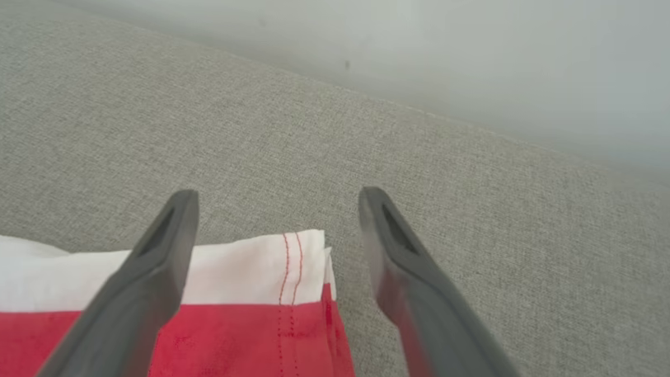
the point at <508, 1> depth from viewpoint:
0.30 m
the point at <9, 16> depth from viewpoint:
0.29 m
the point at <475, 4> depth from viewpoint:
0.31 m
the point at <590, 325> depth from viewpoint:
0.18 m
the point at <1, 88> depth from viewpoint:
0.23 m
the point at <15, 202> depth from viewpoint:
0.18 m
the point at <320, 190> depth estimate:
0.21 m
the point at <508, 1> distance from the point at <15, 202>:
0.34 m
